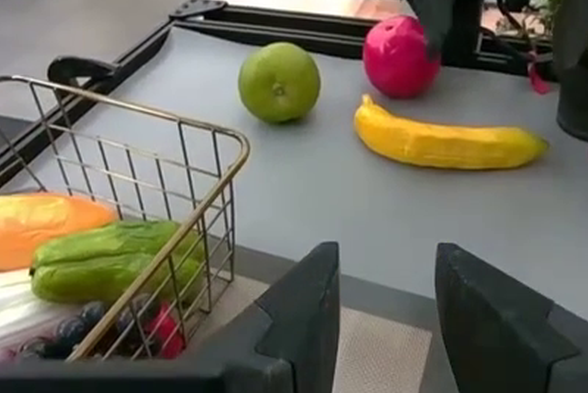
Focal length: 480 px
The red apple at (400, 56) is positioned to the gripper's right.
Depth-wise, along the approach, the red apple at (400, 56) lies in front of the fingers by 15 inches.
